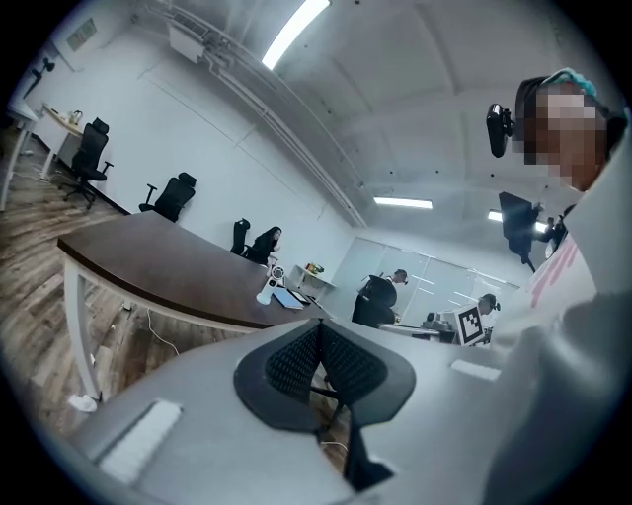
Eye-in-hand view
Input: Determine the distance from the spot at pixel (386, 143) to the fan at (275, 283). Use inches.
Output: 133.0 inches
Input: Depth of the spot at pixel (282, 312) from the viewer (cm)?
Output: 63.7 centimetres
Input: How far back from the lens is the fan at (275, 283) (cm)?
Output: 64.9 centimetres
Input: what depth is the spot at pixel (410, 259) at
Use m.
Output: 3.166 metres
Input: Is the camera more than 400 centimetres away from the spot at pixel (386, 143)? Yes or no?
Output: no
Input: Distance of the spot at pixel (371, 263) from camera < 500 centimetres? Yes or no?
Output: yes
